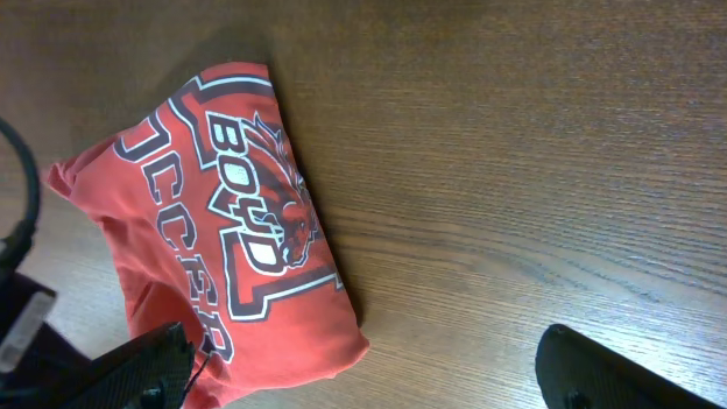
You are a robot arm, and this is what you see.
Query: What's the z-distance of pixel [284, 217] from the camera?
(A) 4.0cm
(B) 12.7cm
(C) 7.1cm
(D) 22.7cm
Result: D
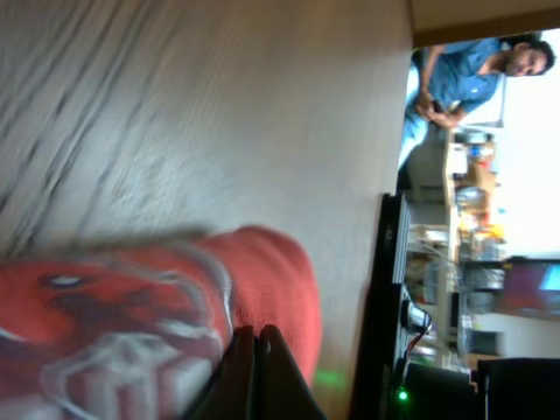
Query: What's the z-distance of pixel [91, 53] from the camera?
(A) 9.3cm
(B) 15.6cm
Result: A
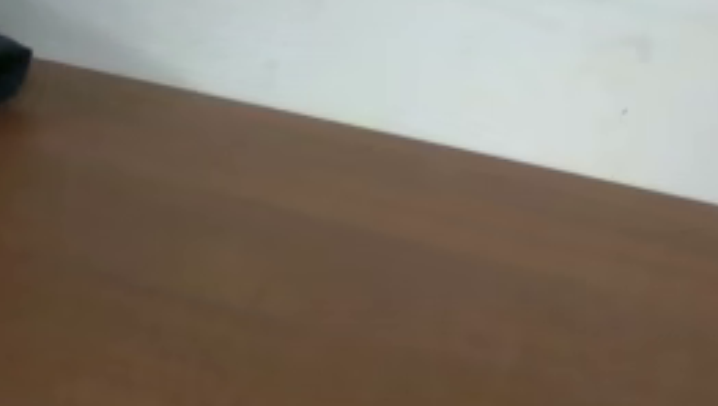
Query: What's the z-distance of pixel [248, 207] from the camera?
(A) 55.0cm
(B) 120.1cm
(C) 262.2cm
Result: A
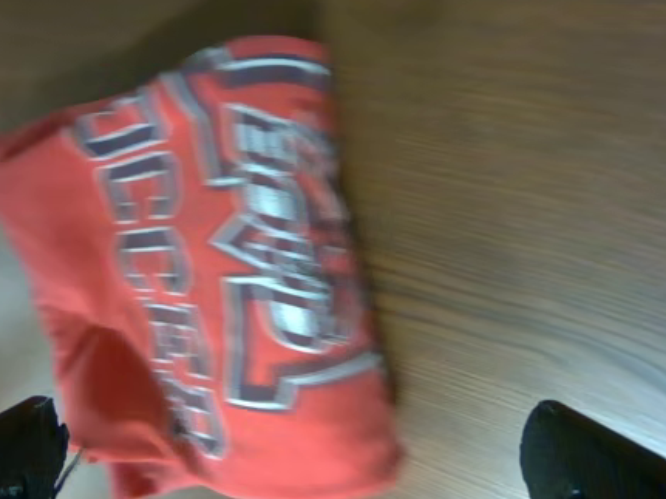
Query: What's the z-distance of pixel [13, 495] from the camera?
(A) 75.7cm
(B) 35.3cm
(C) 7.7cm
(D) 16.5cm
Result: C
